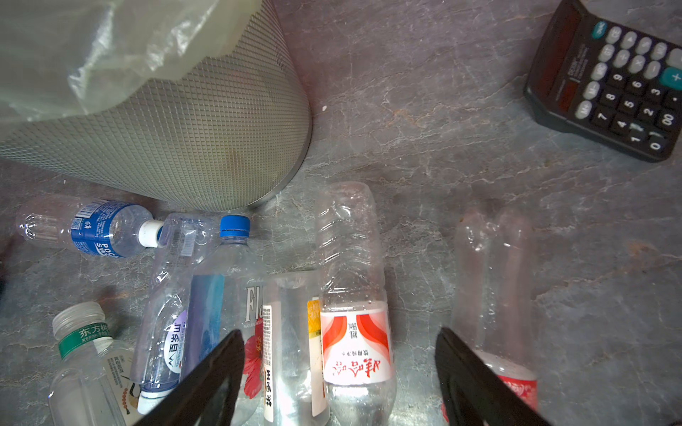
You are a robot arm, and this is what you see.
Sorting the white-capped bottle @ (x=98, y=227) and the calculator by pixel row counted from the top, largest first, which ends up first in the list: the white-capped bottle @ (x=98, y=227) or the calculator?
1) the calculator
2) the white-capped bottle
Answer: 2
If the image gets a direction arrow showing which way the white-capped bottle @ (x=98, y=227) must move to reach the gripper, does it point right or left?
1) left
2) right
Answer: 2
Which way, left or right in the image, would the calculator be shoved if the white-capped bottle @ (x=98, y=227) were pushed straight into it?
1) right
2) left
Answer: 1
